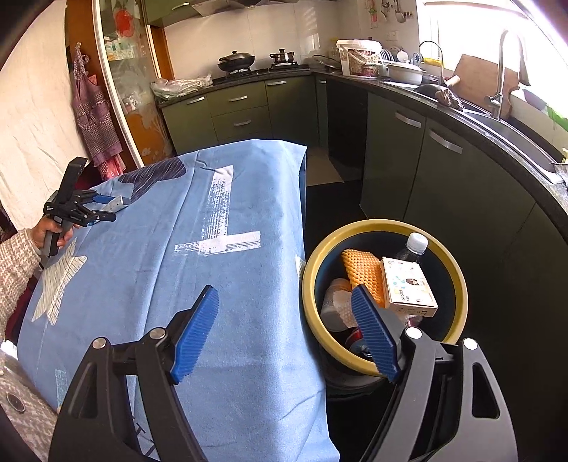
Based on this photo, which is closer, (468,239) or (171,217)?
(171,217)

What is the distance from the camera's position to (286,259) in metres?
0.25

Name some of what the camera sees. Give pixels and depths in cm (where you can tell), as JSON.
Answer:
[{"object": "small box", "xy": [408, 288], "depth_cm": 21.4}, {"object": "wrapper", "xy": [120, 203], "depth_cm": 35.7}, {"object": "yellow-rimmed bin", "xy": [385, 226], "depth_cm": 32.0}, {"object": "cloth", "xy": [248, 320], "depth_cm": 19.4}, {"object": "plastic bottle", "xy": [415, 245], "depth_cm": 27.9}, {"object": "knitted sleeve", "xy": [14, 263]}]

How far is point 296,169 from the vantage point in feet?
1.47

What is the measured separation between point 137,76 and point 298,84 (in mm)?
1270

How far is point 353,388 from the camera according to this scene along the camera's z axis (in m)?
0.38

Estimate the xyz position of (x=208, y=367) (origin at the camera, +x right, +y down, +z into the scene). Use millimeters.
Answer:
(-66, 120, 163)

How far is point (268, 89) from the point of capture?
4.785ft

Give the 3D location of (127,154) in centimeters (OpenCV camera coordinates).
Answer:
(-100.1, -52.0, 109.7)

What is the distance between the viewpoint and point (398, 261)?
0.26 m

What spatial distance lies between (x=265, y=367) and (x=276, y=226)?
0.559ft

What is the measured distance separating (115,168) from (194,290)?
4.810 feet

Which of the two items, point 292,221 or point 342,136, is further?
point 342,136

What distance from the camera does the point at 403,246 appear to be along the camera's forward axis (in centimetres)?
31.6

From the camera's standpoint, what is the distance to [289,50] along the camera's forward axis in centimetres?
160.0

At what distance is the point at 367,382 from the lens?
362mm

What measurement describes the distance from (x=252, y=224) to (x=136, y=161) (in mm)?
1318

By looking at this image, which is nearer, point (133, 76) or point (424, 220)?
point (424, 220)
